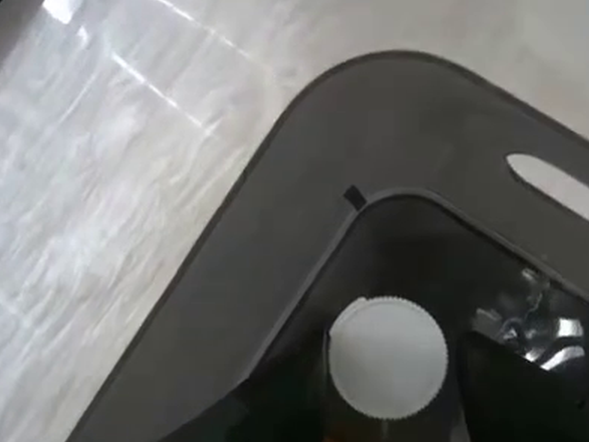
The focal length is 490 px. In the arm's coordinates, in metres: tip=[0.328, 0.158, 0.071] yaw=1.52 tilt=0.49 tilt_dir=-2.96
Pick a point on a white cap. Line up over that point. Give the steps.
White cap: at (386, 343)
Spot straight below the gripper: (395, 351)
Gap right in the picture ≈ -0.002 m
Gap up in the picture ≈ 0.002 m
Picture right, in the arm's axes = (cos(yaw), sin(yaw)) = (cos(1.52), sin(1.52)) = (0.051, 0.999)
Picture up, in the arm's axes = (-sin(yaw), cos(yaw)) = (-0.999, 0.051)
Move = gap right × picture right + gap up × picture up = -0.002 × (0.051, 0.999) + 0.002 × (-0.999, 0.051) = (-0.002, -0.002) m
New position = tip + move = (0.328, 0.158) + (-0.002, -0.002) = (0.326, 0.156) m
Distance to move = √((-0.002)² + (-0.002)²) = 0.003 m
Lined up to begin with (within 0.02 m)? 0.003 < 0.02, so yes
